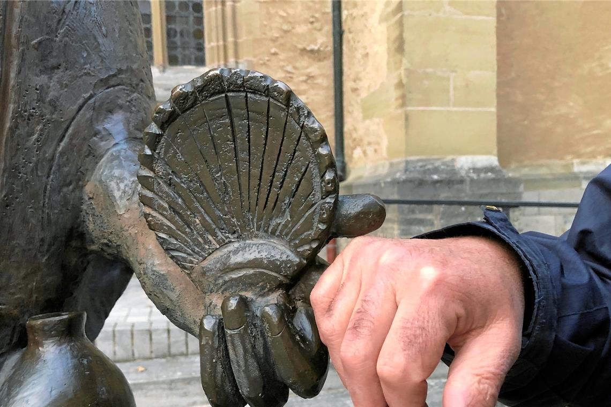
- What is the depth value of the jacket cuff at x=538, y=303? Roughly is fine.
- 44 cm
